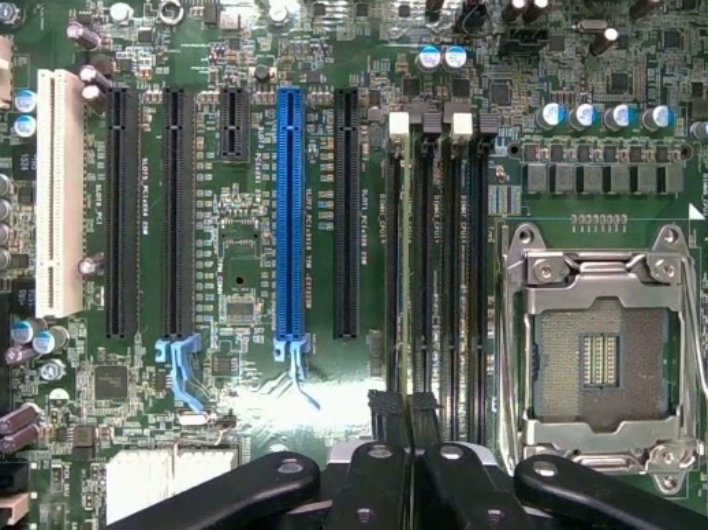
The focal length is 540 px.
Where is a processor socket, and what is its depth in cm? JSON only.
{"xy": [604, 353], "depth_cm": 20.2}
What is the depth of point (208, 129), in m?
0.201
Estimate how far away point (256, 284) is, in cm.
20.1
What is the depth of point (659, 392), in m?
0.203
